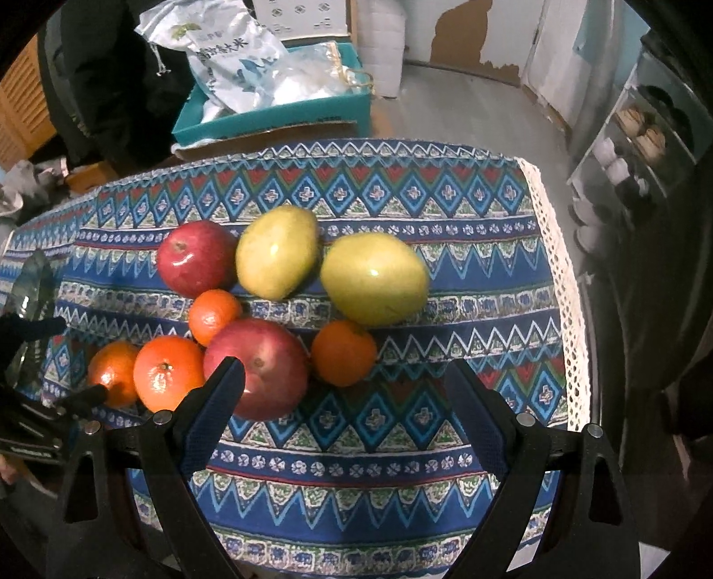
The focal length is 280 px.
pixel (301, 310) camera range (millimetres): 231
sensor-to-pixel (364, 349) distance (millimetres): 179
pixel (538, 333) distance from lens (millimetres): 198
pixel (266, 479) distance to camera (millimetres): 165
